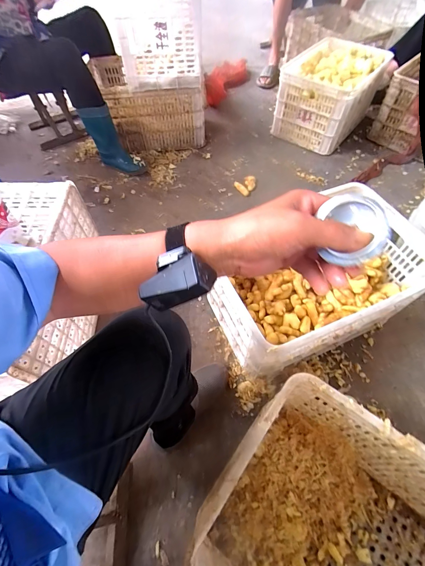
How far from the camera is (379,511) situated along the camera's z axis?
0.61 meters

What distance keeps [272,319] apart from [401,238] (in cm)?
40.6

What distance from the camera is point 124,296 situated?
30.5 cm

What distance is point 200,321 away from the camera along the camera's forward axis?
2.883 ft

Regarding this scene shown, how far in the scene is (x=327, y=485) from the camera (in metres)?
0.58

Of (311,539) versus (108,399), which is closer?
(108,399)

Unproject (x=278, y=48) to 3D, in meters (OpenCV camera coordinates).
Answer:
(0.431, -1.530, 1.764)

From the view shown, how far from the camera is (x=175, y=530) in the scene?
610 mm

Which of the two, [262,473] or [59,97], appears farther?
[59,97]

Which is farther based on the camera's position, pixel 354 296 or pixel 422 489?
pixel 354 296

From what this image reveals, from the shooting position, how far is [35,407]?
13.34 inches

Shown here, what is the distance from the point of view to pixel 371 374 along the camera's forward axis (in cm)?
78.2

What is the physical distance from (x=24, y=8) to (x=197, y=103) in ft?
2.10

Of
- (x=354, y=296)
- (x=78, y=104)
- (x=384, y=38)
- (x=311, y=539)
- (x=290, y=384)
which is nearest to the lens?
(x=290, y=384)

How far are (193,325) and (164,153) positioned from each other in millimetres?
941

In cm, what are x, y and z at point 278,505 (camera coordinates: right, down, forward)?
(14.3, 48.3, 58.7)

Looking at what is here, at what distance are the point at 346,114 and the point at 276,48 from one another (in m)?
0.97

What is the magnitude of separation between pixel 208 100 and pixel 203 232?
1493 millimetres

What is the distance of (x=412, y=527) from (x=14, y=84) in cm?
190.6

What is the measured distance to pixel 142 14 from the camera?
0.98m

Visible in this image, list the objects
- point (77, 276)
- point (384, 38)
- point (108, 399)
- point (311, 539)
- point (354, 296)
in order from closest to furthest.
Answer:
1. point (77, 276)
2. point (108, 399)
3. point (311, 539)
4. point (354, 296)
5. point (384, 38)

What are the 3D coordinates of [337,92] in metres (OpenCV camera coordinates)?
(0.514, -0.788, 1.117)

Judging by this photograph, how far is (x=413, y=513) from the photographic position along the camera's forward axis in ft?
1.97
